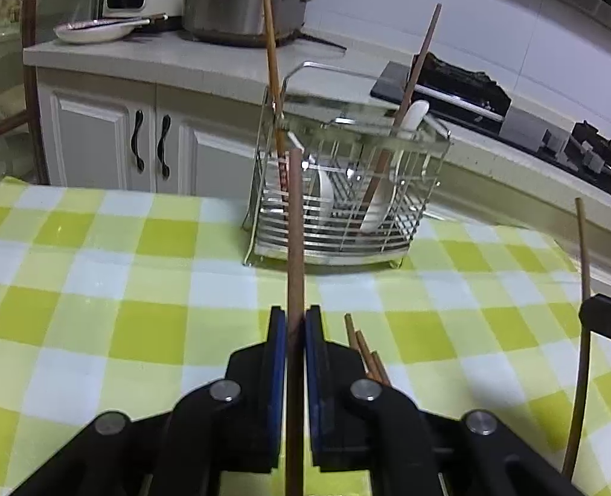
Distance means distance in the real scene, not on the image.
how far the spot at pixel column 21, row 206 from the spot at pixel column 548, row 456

Close to 575 mm.

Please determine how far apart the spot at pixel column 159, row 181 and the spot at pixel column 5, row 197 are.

Just about 386 mm.

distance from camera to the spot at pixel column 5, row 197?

Close to 333 mm.

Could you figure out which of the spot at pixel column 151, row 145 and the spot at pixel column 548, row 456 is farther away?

Farther: the spot at pixel column 151, row 145

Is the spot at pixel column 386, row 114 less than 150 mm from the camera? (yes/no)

no

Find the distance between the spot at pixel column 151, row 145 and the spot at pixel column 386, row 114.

Around 503 mm.

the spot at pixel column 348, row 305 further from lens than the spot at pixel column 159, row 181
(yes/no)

no

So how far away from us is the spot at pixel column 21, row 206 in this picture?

Approximately 329 mm.

